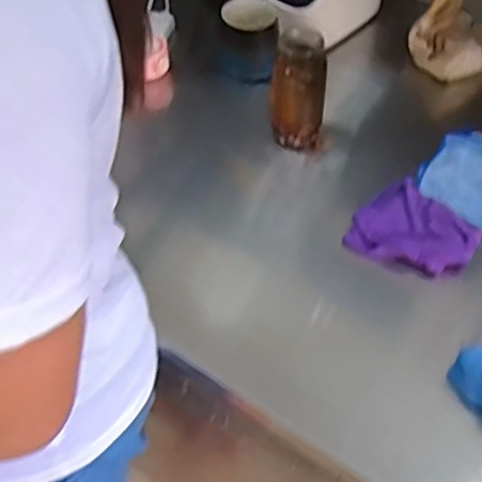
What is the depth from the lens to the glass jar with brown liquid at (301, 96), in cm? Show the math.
Edges: (303, 26), (293, 150)
Real span across the line of sight ≈ 16.0 cm
Apparent span = √((303 - 293)² + (150 - 26)²) = 124 px
Focal length ≈ 650 px
Depth = focal length × real span / apparent span = 650 × 16.0 / 124 = 83.9 cm
